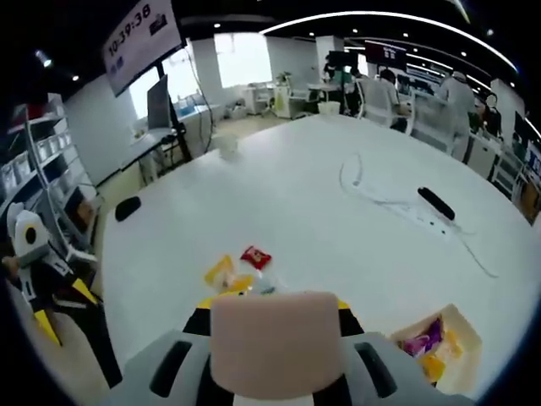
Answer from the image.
Query: depth from camera for the spot at [176, 153]
Result: 2.72m
Query: depth from camera for the spot at [297, 288]
Result: 0.22m
Query: depth from camera for the spot at [299, 259]
Result: 0.26m
Query: depth from camera for the spot at [244, 96]
Result: 4.09m
